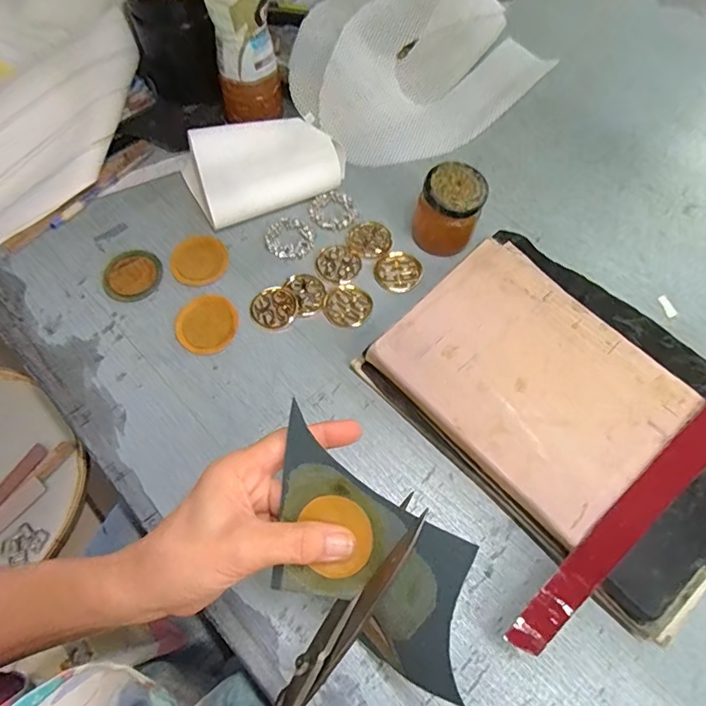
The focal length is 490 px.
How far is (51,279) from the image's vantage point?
1.586 feet

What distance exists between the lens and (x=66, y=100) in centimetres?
52.0

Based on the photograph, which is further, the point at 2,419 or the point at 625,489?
the point at 2,419

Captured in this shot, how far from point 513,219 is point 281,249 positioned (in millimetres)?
247

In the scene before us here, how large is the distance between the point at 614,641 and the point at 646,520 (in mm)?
92

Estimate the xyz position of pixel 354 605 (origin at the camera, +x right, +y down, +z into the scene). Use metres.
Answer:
(0.000, 0.144, 0.268)

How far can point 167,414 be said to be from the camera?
423 millimetres

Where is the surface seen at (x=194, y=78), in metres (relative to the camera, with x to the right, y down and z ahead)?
(-0.187, -0.318, 0.585)

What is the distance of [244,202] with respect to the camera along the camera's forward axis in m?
0.51

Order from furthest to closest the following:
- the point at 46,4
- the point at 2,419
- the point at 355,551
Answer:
the point at 2,419, the point at 46,4, the point at 355,551

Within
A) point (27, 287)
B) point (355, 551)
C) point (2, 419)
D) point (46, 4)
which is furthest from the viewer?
point (2, 419)

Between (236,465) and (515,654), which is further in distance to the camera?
(515,654)

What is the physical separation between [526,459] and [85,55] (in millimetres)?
604

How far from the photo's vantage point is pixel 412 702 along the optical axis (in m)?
0.33

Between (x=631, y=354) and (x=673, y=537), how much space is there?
0.481 ft

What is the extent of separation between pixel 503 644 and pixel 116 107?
642mm

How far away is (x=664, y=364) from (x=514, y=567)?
0.686 ft

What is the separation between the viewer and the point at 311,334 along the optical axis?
0.46 metres

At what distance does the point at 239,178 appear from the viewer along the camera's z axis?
0.51 meters

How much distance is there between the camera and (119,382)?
0.43m

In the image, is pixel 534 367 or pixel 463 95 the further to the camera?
pixel 463 95

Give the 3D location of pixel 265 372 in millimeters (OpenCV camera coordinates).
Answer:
(-81, 19, 444)

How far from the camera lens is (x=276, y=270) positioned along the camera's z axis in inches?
19.43
